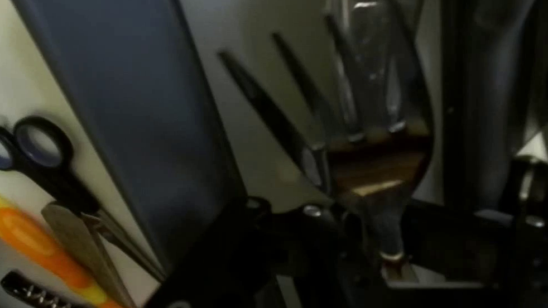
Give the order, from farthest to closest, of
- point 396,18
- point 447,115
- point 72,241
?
point 72,241 > point 447,115 > point 396,18

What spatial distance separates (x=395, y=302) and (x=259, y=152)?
99mm

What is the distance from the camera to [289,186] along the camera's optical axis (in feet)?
0.573

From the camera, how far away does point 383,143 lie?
0.116 metres

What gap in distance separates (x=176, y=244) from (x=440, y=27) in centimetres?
11.9

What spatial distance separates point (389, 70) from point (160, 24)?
0.074 metres

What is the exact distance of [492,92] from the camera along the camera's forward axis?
12.1 cm

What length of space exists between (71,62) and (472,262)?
11.5 cm

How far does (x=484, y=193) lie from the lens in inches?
5.60

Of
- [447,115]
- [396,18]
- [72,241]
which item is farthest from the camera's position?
[72,241]

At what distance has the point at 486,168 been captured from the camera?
0.137 metres

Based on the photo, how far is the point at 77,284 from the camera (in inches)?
9.94

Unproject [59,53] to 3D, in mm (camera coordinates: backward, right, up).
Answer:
(-112, -57, 27)

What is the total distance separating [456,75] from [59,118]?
174 mm

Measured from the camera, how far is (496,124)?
0.416ft

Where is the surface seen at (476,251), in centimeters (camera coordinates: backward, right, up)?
(-9.6, 4.9, -2.4)

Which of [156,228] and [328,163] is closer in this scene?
[328,163]

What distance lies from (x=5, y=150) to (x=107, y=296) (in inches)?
4.30

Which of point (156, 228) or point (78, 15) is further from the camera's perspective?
point (156, 228)

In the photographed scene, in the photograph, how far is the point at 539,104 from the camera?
12.7cm

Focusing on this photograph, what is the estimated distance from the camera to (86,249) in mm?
249

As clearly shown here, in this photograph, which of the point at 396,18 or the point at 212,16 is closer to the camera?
the point at 396,18

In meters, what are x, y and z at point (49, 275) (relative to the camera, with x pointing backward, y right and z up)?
(-0.283, -0.149, -0.081)
